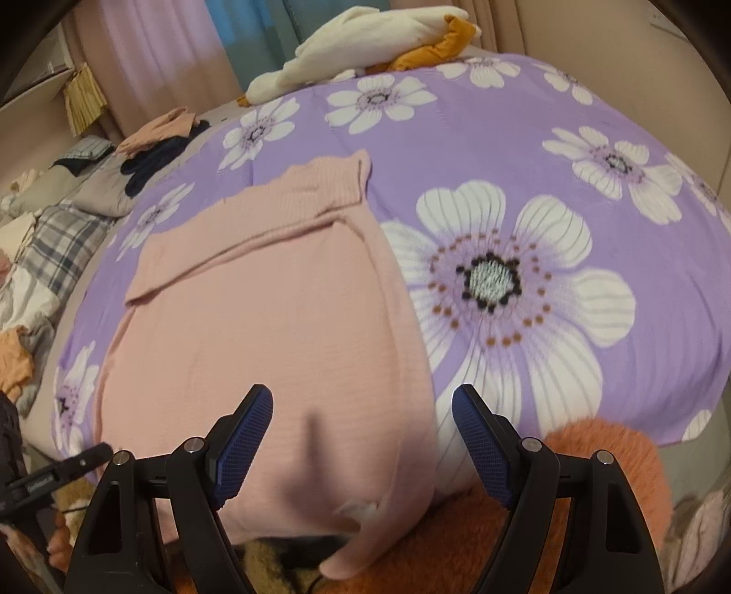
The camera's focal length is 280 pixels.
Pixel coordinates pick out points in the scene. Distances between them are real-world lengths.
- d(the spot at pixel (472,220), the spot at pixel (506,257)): 50mm.
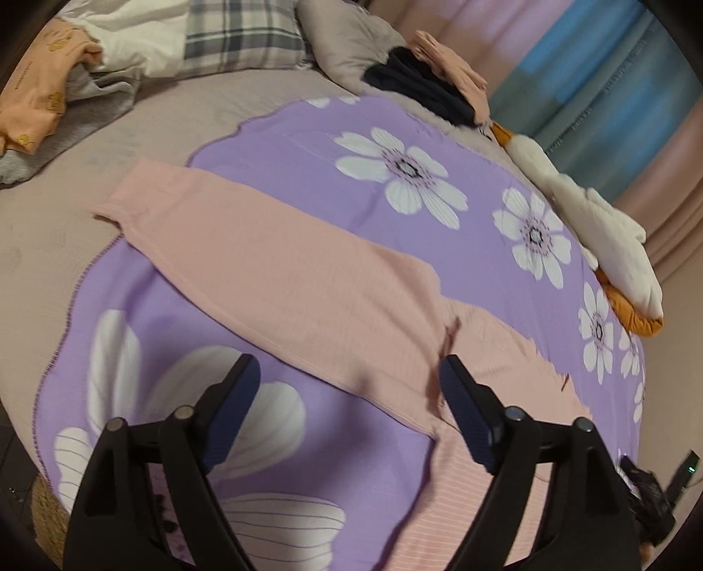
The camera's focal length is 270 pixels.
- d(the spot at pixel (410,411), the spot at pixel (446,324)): 94mm.
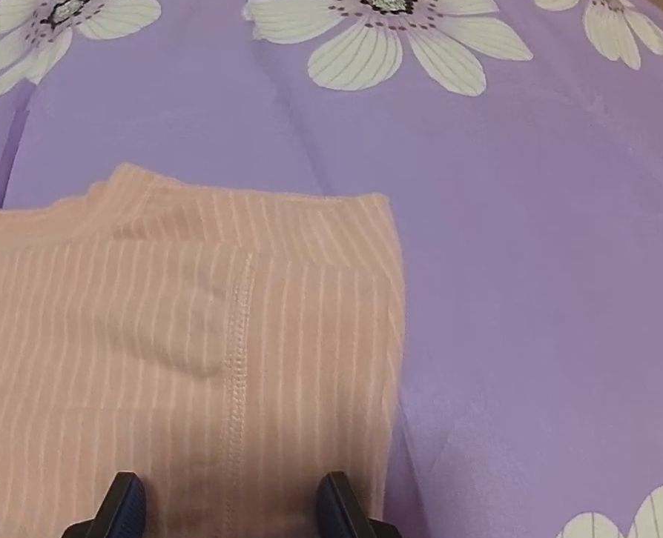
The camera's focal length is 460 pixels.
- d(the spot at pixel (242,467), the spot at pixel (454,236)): 127mm.
